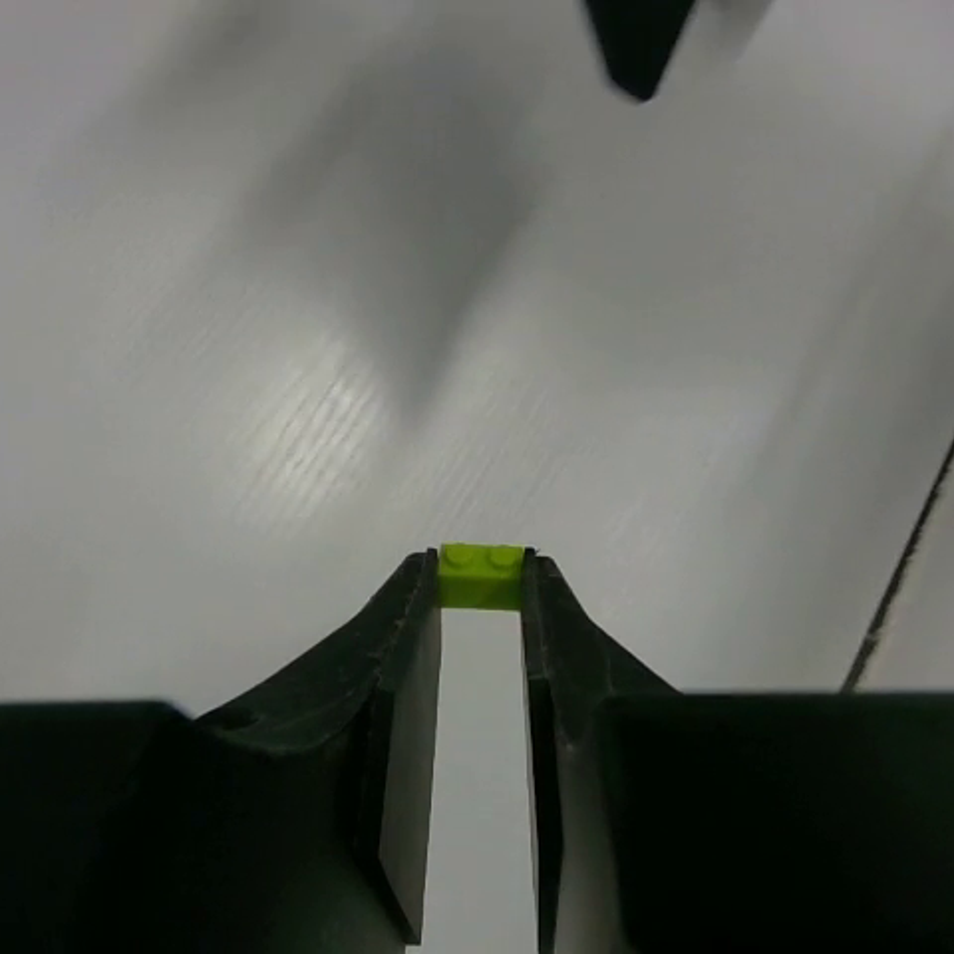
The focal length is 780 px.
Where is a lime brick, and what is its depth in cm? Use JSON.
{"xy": [481, 571], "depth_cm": 14.2}
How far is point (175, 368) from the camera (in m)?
0.319
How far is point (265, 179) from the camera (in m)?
0.339
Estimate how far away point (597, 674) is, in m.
0.088
